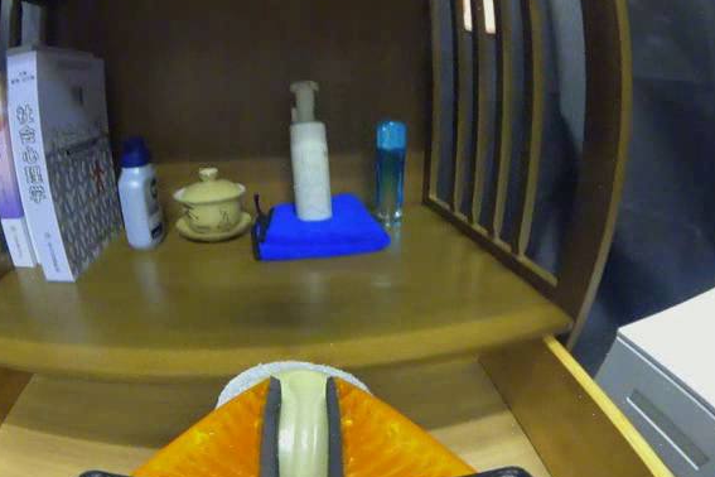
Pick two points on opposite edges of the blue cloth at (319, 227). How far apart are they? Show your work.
Physical span ~ 12.7 cm
Edge pixels: (261, 235), (375, 220)
Span in pixels = sqrt((375 - 261)**2 + (235 - 220)**2) = 115 px
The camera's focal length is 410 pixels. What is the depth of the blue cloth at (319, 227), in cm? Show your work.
Depth = focal length * physical span / span in pixels = 410 * 12.7 / 115 = 45.3 cm
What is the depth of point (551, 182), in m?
1.034
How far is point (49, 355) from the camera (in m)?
0.244
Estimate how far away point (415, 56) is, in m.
0.517
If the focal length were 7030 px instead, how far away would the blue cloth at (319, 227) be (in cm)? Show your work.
Depth = focal length * physical span / span in pixels = 7030 * 12.7 / 115 = 776.4 cm
